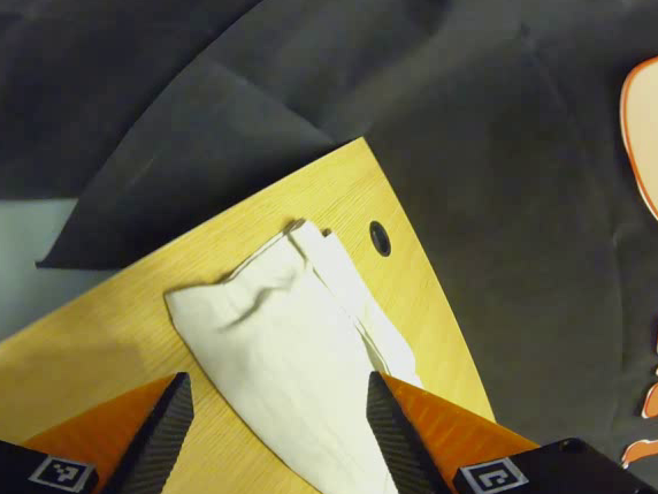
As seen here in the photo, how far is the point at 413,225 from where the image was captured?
60.3 centimetres

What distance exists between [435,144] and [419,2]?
239mm

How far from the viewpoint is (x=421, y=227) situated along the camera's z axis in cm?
59.8

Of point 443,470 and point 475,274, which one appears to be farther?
point 475,274

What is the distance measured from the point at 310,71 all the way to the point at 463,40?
0.695 ft

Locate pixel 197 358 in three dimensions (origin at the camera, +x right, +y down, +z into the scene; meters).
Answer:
(-0.089, 0.089, 0.233)

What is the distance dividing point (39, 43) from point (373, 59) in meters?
0.396

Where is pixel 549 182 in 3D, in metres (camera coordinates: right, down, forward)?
(0.324, -0.100, 0.460)

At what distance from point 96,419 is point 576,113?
58.4 centimetres

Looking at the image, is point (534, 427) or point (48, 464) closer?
point (48, 464)

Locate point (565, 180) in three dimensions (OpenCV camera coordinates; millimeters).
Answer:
(345, -102, 444)

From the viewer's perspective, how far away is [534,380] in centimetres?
60.0

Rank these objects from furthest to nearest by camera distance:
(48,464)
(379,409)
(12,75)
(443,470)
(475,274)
(475,274), (12,75), (379,409), (443,470), (48,464)

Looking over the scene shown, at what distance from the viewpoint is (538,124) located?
0.430 m

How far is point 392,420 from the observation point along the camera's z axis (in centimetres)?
11.4

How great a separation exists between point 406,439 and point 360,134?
532 millimetres

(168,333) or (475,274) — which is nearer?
(168,333)

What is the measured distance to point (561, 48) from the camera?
353 mm

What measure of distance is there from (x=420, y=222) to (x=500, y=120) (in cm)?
23.0

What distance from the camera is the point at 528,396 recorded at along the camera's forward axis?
618 mm

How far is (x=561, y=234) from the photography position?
0.480 metres

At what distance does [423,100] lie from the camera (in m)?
0.480

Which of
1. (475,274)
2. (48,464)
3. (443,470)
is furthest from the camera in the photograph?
(475,274)
